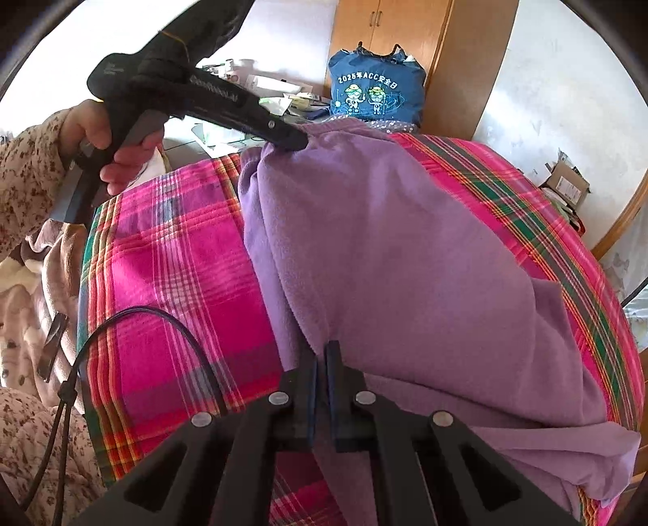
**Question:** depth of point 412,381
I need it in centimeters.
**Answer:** 12.1 centimeters

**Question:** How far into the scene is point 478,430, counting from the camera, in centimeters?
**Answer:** 10.0 centimeters

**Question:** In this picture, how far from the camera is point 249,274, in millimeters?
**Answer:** 158 millimeters

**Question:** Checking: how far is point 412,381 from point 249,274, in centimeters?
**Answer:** 11.9 centimeters

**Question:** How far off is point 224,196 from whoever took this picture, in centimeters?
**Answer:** 20.1 centimeters

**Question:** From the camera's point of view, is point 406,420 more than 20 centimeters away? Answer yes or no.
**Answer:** No

